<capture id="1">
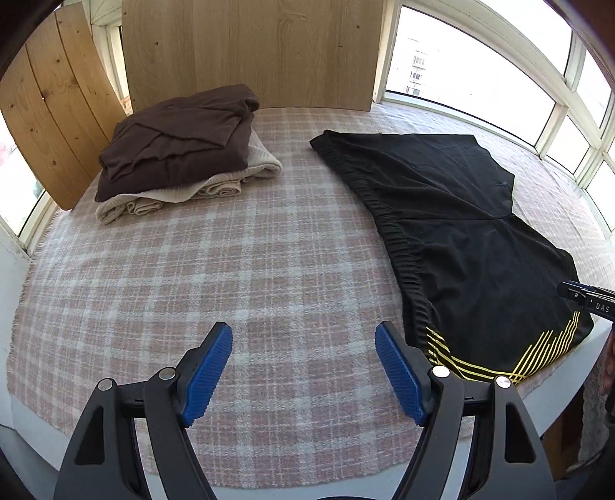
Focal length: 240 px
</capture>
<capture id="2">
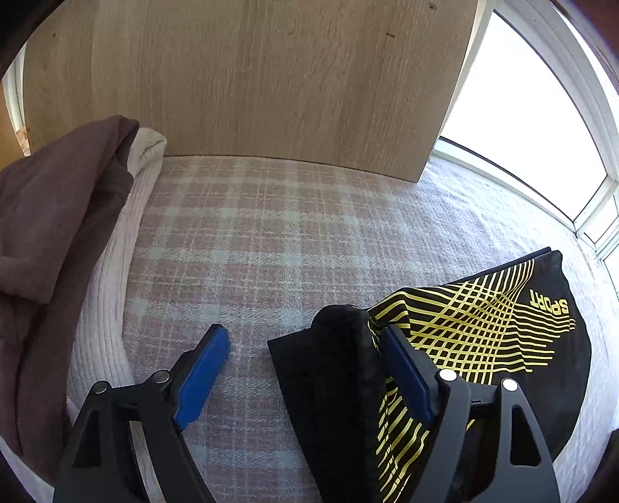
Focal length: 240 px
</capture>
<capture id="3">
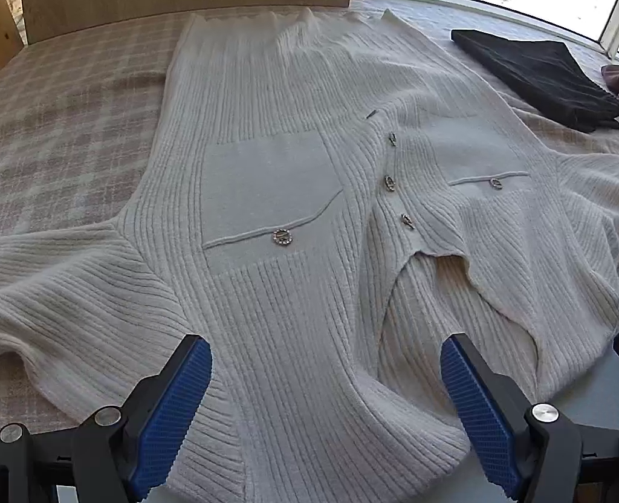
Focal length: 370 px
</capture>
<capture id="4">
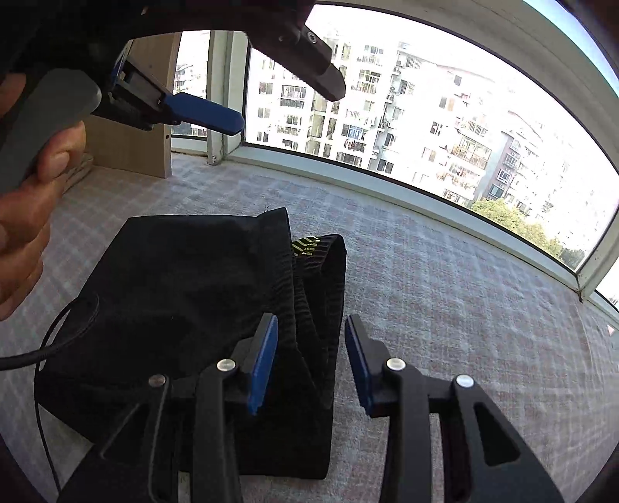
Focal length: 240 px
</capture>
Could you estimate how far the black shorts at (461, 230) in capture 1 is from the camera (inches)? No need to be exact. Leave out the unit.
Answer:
10
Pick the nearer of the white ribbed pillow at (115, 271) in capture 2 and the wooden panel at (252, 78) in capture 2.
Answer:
white ribbed pillow
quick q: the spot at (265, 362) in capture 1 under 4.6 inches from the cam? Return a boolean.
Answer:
false
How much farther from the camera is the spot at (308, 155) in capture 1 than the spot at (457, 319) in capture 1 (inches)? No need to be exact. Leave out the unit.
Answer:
5
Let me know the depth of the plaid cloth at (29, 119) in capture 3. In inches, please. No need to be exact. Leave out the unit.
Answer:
11
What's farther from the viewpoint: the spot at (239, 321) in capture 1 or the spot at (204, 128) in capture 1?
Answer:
spot at (204, 128) in capture 1
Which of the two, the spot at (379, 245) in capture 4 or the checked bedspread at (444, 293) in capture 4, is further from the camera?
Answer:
spot at (379, 245) in capture 4
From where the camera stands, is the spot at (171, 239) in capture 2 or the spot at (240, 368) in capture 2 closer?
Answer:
spot at (240, 368) in capture 2
